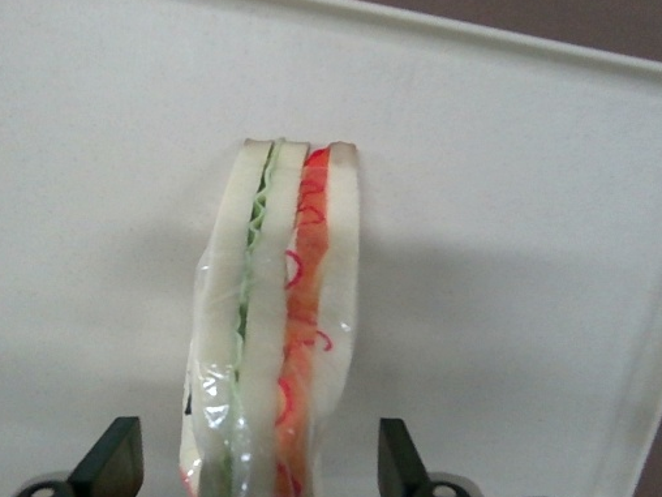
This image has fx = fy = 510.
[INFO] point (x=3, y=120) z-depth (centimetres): 19.4
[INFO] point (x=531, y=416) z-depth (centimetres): 24.5
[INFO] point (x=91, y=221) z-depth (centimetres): 20.5
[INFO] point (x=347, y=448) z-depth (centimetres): 23.8
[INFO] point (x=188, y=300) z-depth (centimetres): 21.6
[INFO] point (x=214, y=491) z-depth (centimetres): 12.9
